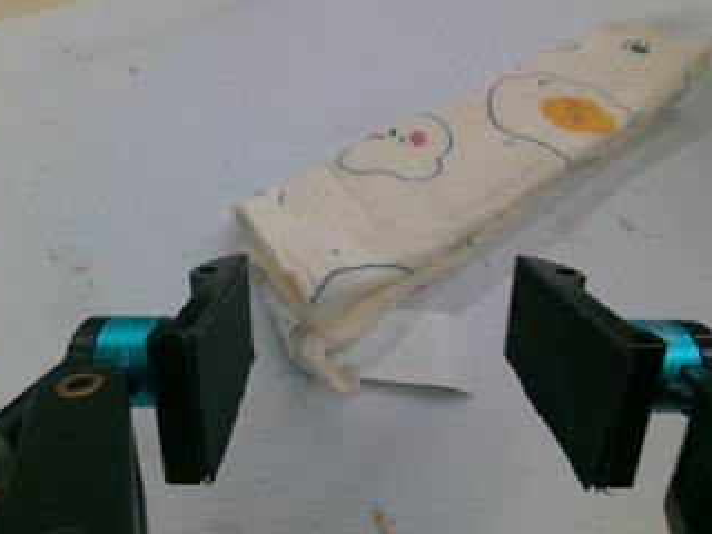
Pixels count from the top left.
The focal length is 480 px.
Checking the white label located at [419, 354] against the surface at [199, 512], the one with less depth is the surface at [199, 512].
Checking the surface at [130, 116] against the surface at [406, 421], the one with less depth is the surface at [406, 421].
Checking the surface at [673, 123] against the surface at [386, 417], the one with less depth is the surface at [386, 417].
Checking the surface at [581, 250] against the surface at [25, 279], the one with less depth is the surface at [25, 279].
